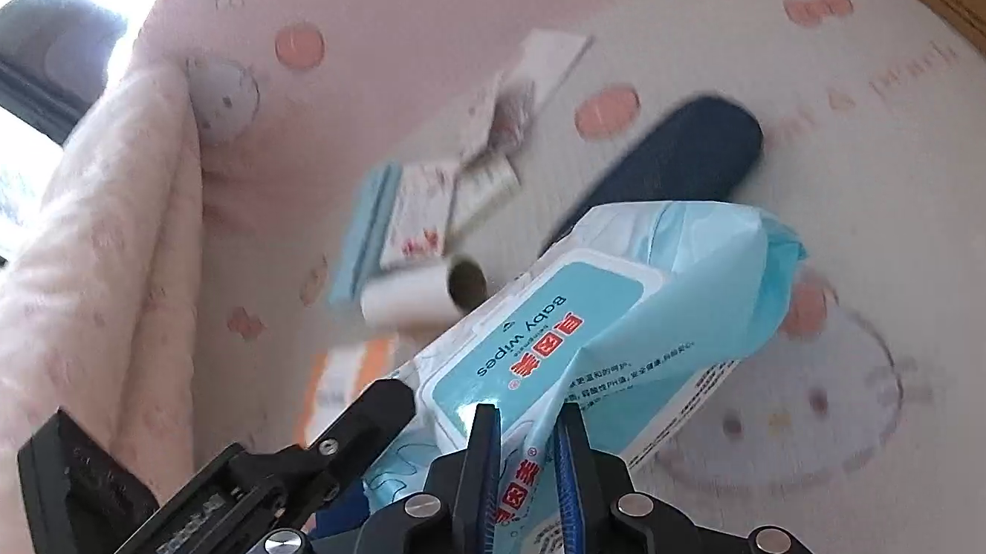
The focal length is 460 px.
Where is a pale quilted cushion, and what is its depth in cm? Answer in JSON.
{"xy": [128, 249], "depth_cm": 31.2}
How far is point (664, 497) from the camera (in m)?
0.202
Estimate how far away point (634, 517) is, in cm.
7.3
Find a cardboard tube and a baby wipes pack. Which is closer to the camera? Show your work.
Cardboard tube: at (437, 293), depth ≈ 30.9 cm
Baby wipes pack: at (635, 313), depth ≈ 12.2 cm
Comparison: 12.2 < 30.9
Closer to the camera: baby wipes pack
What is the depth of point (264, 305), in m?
0.572
